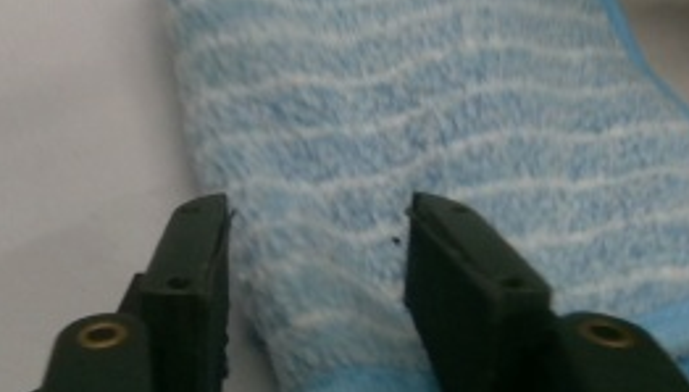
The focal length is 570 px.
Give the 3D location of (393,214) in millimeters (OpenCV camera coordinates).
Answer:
(10, 4, 128)

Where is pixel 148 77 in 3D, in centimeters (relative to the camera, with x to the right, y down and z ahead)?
(-5.5, -3.3, 15.4)

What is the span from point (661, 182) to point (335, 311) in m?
0.110

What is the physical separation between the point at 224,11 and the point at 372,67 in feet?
0.140

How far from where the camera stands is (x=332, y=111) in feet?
0.460

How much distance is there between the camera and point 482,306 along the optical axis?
0.252 feet

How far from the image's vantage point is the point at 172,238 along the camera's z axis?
0.268 feet

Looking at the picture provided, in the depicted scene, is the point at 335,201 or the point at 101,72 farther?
the point at 101,72

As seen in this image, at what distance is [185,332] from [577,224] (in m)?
0.105

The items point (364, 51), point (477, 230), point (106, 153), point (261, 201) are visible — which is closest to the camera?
point (477, 230)

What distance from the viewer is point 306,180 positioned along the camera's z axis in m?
0.124

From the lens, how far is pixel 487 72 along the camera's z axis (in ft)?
0.539

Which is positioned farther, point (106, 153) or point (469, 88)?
point (469, 88)

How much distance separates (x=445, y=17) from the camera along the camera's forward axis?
0.168m

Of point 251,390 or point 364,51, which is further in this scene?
point 364,51

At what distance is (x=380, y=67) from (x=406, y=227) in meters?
0.053

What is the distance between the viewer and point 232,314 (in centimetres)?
11.0

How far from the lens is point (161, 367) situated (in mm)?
69

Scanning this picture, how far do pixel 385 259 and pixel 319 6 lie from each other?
78mm

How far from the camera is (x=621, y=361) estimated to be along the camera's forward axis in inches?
2.70

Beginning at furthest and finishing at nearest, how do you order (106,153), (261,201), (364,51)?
(364,51) → (106,153) → (261,201)

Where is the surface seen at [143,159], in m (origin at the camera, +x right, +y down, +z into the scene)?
(-0.051, -0.009, 0.140)
